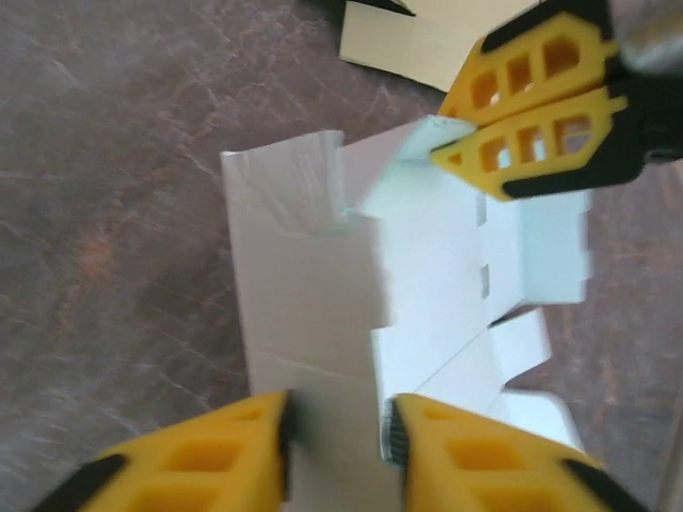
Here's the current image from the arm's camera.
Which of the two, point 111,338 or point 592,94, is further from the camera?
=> Point 111,338 sits farther back.
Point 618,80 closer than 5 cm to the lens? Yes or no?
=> no
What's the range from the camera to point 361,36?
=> It's roughly 26.2 cm from the lens.
